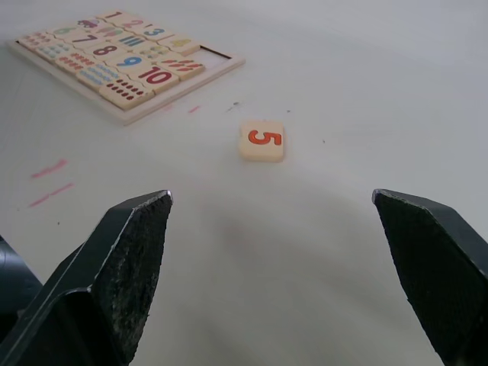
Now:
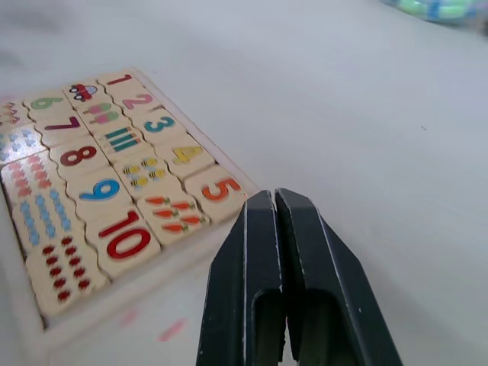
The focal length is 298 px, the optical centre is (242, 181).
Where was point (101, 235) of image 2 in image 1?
[139, 77]
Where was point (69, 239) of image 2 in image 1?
[121, 80]
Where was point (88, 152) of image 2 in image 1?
[111, 48]
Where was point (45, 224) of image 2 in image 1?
[101, 77]
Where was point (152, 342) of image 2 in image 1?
[188, 110]
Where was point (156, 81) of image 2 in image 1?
[141, 15]
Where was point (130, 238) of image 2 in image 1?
[158, 75]
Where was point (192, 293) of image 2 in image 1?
[204, 93]
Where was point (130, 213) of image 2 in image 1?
[153, 67]
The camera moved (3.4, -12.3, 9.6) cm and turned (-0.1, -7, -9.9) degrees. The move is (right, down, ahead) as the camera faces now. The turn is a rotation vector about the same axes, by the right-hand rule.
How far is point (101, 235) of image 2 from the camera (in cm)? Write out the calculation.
Match in image 1: (139, 77)
Lens distortion: small
With the camera's turn undone = (139, 77) rotated by (0.1, 7, 9.9) degrees = (197, 67)
Disparity in y = 67 - 235 = -168 px
Pixels from centre = 67 - 181 = -114 px
Depth = (focal length * move down - pixels from centre * move ahead) / disparity = (298 * (-12.3) - (-114) * 9.6) / (-168) = (-3665.4 - (-1094.4)) / (-168) = -2571 / (-168) = 15.3 cm
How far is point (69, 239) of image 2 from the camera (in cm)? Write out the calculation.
Match in image 1: (121, 80)
Lens distortion: small
With the camera's turn undone = (121, 80) rotated by (0.1, 7, 9.9) degrees = (180, 68)
Disparity in y = 68 - 239 = -171 px
Pixels from centre = 68 - 181 = -113 px
Depth = (focal length * move down - pixels from centre * move ahead) / disparity = (298 * (-12.3) - (-113) * 9.6) / (-171) = (-3665.4 - (-1084.8)) / (-171) = -2580.6 / (-171) = 15.1 cm
